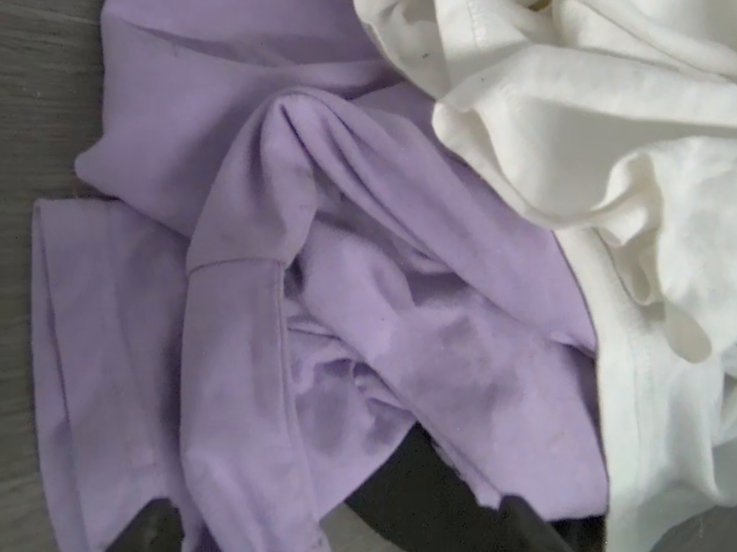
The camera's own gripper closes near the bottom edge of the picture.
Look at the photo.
**Question:** Is the white garment near column 647, row 120 inside 7 centimeters of the manipulator's finger tips? (yes/no)
**Answer:** no

**Question:** Is the black garment near column 426, row 496 inside 7.3 centimeters of the manipulator's finger tips? (yes/no)
**Answer:** no

